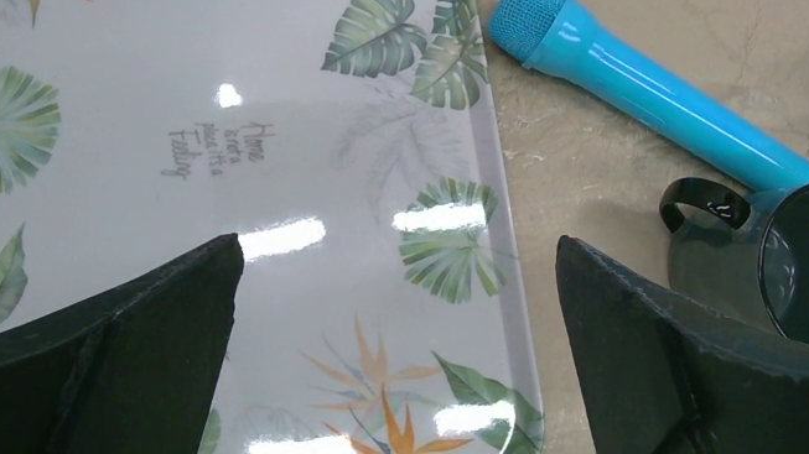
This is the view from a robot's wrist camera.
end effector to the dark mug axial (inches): 3.2
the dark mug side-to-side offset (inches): right 9.1
